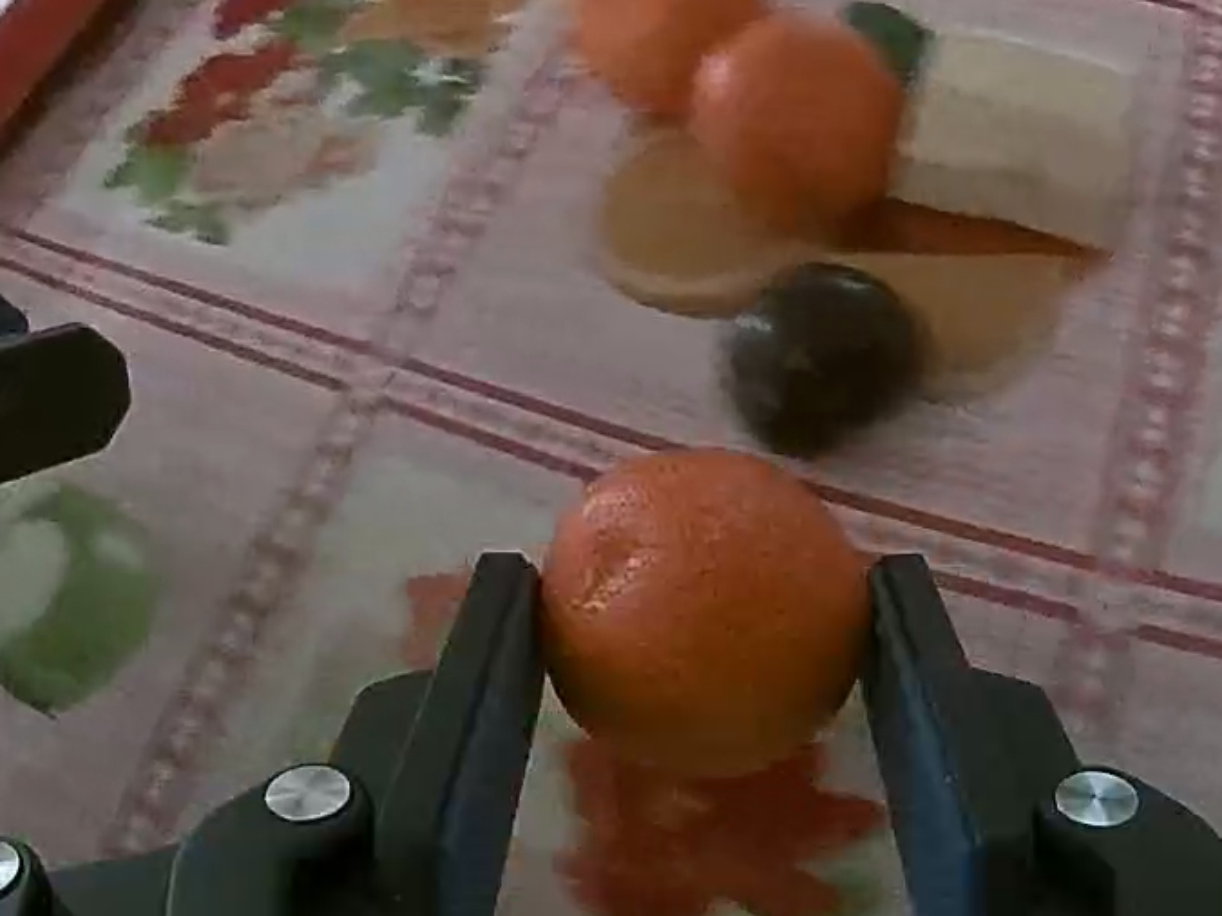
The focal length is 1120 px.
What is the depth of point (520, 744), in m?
0.097
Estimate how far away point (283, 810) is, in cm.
7.4
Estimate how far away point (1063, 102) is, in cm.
15.8
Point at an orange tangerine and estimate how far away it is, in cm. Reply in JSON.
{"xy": [708, 618], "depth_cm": 10.2}
